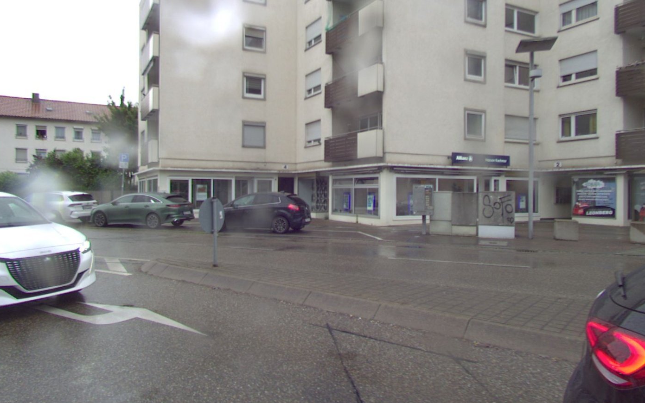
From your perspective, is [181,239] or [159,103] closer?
[181,239]

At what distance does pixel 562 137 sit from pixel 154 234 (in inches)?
791

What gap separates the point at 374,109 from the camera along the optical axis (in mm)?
23300

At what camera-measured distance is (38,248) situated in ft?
17.5

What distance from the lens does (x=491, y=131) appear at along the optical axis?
2302 cm

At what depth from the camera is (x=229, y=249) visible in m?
12.3

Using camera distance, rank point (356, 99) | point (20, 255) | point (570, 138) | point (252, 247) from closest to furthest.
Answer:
point (20, 255)
point (252, 247)
point (356, 99)
point (570, 138)

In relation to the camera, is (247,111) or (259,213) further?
(247,111)

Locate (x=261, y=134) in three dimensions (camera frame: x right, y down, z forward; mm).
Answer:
(-3567, -3835, 26867)

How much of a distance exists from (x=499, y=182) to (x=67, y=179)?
1251 inches

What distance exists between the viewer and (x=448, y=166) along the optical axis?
21.5 meters

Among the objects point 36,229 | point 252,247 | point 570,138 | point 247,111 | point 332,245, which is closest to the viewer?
point 36,229

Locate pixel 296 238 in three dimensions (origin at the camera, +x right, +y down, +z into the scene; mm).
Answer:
(-893, 1217, 15871)

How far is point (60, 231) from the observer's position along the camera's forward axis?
5.98 m

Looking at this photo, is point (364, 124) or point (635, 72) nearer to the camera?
point (635, 72)

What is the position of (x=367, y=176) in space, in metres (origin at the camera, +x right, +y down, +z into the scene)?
(2.05, -1.11, 21.11)

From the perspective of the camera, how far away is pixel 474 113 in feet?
73.7

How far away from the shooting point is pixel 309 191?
1110 inches

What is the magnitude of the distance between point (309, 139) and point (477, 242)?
1355 centimetres

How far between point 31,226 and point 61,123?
54.0 m

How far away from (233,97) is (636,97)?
65.5ft

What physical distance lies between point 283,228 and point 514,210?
769 cm

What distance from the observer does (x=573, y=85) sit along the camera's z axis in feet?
75.9
